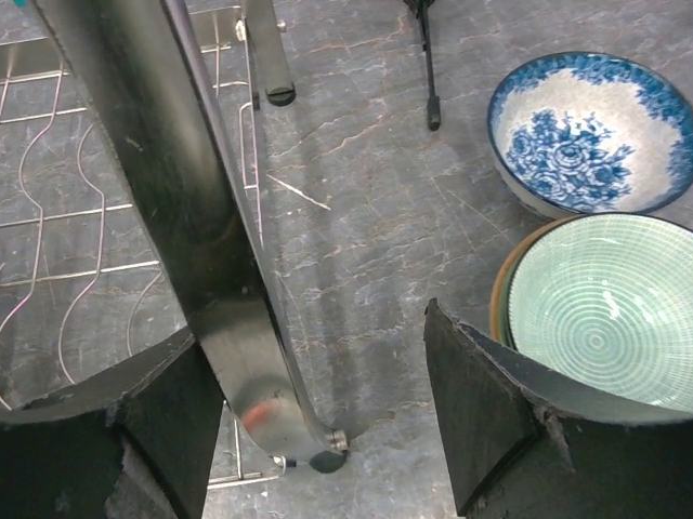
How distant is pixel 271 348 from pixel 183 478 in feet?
0.108

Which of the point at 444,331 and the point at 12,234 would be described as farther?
the point at 12,234

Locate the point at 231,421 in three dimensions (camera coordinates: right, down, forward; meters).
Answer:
(-0.068, 0.095, 0.272)

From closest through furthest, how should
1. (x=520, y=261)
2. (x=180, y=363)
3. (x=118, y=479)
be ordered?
(x=118, y=479) < (x=180, y=363) < (x=520, y=261)

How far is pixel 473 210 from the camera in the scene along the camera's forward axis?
0.317 meters

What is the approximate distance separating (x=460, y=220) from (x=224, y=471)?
213 millimetres

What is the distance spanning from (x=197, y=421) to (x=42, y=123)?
0.367 metres

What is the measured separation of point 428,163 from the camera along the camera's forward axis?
334 millimetres

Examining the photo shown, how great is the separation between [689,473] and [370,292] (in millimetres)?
254

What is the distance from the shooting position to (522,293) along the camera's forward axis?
8.98 inches

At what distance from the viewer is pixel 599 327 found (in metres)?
0.242

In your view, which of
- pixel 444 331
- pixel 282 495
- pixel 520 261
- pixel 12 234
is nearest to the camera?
pixel 444 331

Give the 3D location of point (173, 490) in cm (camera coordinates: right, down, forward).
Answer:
(-3.4, 4.6, 9.1)

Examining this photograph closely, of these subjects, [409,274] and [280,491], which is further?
[409,274]

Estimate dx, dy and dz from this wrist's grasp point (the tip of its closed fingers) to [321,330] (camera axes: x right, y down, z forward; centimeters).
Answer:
(-1.0, 2.7, 14.0)

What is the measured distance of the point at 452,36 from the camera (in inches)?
15.08

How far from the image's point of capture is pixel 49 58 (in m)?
0.397

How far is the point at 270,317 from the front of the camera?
95mm

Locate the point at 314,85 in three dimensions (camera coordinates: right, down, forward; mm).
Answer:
(-25, -137, 369)

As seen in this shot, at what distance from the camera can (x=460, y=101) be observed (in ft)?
1.165

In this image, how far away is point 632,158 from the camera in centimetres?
30.2

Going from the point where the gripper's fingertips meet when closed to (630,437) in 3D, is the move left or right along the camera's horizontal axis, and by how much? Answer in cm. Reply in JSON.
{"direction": "right", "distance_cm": 3.4}

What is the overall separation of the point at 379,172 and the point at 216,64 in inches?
6.80

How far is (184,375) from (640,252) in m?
0.229

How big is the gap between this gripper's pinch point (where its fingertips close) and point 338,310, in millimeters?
145

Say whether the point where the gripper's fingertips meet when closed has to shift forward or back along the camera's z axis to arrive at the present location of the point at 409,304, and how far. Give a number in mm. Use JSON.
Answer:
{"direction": "forward", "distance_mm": 144}
